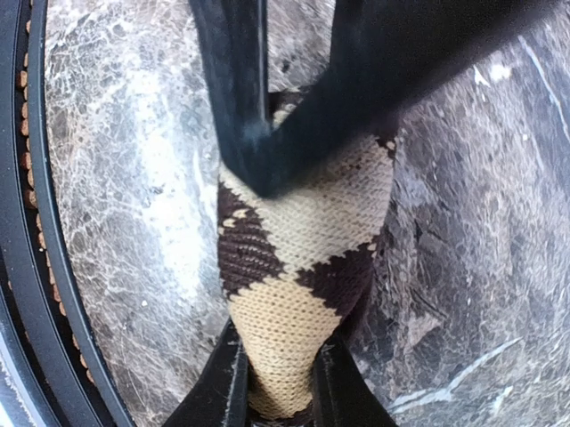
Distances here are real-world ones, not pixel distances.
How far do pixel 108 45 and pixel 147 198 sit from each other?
2.57 inches

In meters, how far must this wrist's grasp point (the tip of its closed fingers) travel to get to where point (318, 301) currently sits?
0.03

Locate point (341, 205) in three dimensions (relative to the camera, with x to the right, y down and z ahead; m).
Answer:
(0.013, -0.002, 0.059)

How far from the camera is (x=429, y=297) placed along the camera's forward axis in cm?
10.3

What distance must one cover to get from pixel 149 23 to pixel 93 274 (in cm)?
9.9

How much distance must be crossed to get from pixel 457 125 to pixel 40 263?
17.7 centimetres

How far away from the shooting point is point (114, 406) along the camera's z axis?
0.331 feet

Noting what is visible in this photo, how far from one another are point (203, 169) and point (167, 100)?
28 millimetres

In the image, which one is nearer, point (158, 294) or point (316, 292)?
point (316, 292)

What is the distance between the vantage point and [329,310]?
6.1 centimetres

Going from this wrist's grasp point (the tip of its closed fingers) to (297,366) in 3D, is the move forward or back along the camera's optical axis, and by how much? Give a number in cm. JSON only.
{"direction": "back", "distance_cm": 2.7}

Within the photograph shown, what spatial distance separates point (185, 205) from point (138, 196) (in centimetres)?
1.8

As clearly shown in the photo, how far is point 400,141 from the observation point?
101 mm

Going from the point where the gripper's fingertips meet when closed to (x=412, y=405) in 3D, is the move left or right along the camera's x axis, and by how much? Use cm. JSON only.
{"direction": "right", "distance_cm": 5.8}

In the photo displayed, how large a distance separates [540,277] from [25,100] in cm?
25.1

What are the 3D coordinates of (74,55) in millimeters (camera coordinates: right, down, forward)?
(-83, -65, 95)

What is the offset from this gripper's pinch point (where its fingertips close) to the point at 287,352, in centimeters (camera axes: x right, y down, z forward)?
(0.1, -0.2, -2.3)

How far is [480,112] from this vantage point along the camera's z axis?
10.1 centimetres

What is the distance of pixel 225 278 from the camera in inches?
2.61

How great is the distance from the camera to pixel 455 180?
0.10 metres

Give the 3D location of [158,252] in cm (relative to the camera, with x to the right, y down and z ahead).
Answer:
(-4.1, 1.3, 9.9)

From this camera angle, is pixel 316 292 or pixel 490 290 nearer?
pixel 316 292

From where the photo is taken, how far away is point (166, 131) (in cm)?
9.8

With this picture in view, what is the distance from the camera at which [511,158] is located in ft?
0.34
